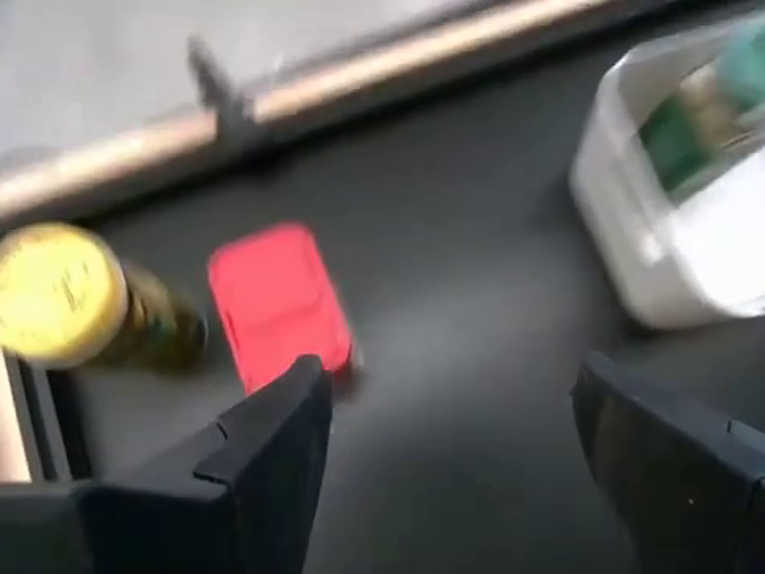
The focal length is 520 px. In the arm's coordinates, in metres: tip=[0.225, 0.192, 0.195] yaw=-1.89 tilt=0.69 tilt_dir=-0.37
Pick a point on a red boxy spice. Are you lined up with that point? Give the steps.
Red boxy spice: pixel (279, 303)
Where the gripper would land if it went straight down: (408, 440)
Error right in the picture ≈ -0.060 m
Error up in the picture ≈ 0.051 m
Picture right, in the arm's axes = (cos(yaw), sin(yaw)) = (cos(-1.89), sin(-1.89)) = (-0.314, -0.949)
Picture up, in the arm's axes = (-sin(yaw), cos(yaw)) = (0.949, -0.314)
Move = error right × picture right + error up × picture up = -0.060 × (-0.314, -0.949) + 0.051 × (0.949, -0.314) = (0.067, 0.041) m
Target = tip + move = (0.225, 0.192) + (0.067, 0.041) = (0.292, 0.233) m
Distance to move = √(0.067² + 0.041²) = 0.079 m
Lined up (within 0.02 m)? 0.079 ≥ 0.02, so no
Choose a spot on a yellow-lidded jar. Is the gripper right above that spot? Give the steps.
Yellow-lidded jar: pixel (48, 295)
Where the gripper would land if it went straight down: (408, 440)
Error right in the picture ≈ -0.141 m
Error up in the picture ≈ 0.044 m
Picture right, in the arm's axes = (cos(yaw), sin(yaw)) = (cos(-1.89), sin(-1.89)) = (-0.314, -0.949)
Picture up, in the arm's axes = (-sin(yaw), cos(yaw)) = (0.949, -0.314)
Move = error right × picture right + error up × picture up = -0.141 × (-0.314, -0.949) + 0.044 × (0.949, -0.314) = (0.086, 0.120) m
Target = tip + move = (0.225, 0.192) + (0.086, 0.120) = (0.311, 0.312) m
Distance to move = √(0.086² + 0.120²) = 0.148 m
Lined up (within 0.02 m)? 0.148 ≥ 0.02, so no
